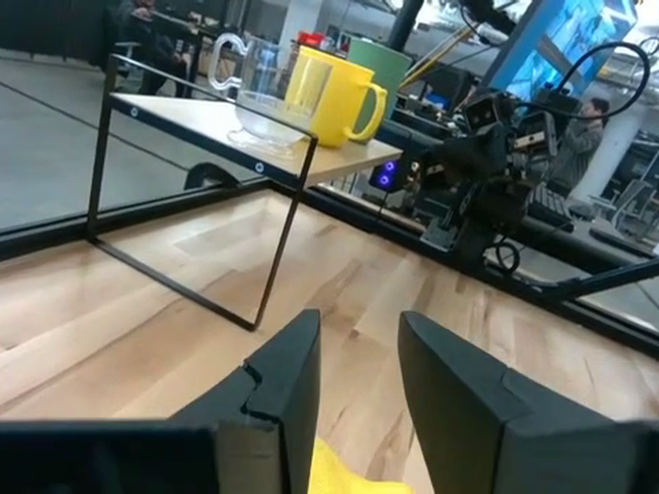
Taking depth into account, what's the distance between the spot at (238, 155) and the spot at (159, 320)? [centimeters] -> Approx. 14.4 cm.
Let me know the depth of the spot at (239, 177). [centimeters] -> Approx. 67.2 cm.
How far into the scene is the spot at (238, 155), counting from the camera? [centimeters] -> Approx. 35.2 cm.
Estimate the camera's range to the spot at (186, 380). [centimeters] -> Approx. 30.0 cm.
